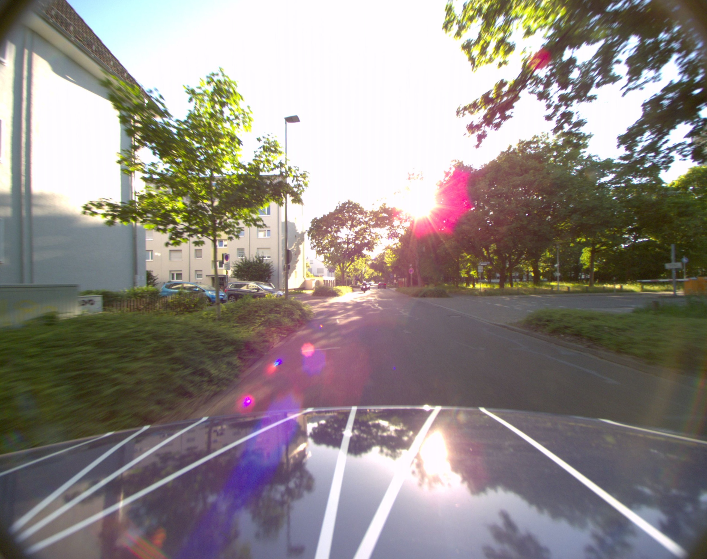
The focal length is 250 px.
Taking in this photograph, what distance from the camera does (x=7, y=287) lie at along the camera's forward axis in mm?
7718

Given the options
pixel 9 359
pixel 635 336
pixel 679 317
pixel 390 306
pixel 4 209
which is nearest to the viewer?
pixel 9 359

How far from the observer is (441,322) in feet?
32.9

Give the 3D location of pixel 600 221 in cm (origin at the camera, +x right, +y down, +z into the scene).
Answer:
(1810, -447, 1827)

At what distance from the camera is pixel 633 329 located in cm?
557

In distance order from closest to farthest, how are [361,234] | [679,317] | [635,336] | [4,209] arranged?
[635,336], [4,209], [679,317], [361,234]

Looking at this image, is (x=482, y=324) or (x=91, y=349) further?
(x=482, y=324)

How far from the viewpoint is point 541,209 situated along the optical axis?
2180cm

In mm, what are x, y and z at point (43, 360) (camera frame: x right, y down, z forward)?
(-3307, 827, 2636)

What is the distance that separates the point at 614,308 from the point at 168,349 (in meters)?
17.8

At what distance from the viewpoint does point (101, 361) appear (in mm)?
2887

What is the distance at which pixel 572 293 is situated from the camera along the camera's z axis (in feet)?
68.3

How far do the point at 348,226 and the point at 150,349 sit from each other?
44.7 meters

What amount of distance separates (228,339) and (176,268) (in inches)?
1353

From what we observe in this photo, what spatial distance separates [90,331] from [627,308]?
62.0 feet

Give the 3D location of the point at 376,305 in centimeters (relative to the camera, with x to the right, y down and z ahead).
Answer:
(148, 156, 1693)

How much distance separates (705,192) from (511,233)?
81.2 feet

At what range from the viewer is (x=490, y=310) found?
13165 millimetres

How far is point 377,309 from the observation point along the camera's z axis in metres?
14.4

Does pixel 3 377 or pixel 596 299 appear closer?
pixel 3 377

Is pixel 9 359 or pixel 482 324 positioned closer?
pixel 9 359

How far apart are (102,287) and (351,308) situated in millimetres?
11337

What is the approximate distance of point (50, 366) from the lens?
258cm
